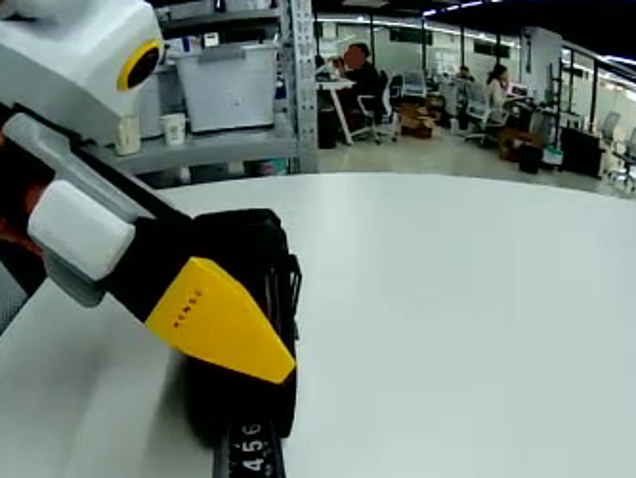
In this image, the depth of the blade at (253, 477) is roughly 11.6 cm.
In camera coordinates, the point at (581, 465) has a depth of 14.3 cm.
The estimated distance from the blade at (253, 477) to the point at (581, 465) is 15.8 cm.
When the point at (598, 369) and the point at (367, 27) are compared by distance to the camera, the closer is the point at (598, 369).
The point at (104, 195) has a depth from the camera of 12.4 cm.
From the viewpoint of this photo, the point at (174, 343) is 12.8 cm away.
The picture puts the point at (505, 98) at a depth of 446.6 cm.
The estimated distance from the point at (562, 159) to the point at (505, 98) is 99.9 cm.
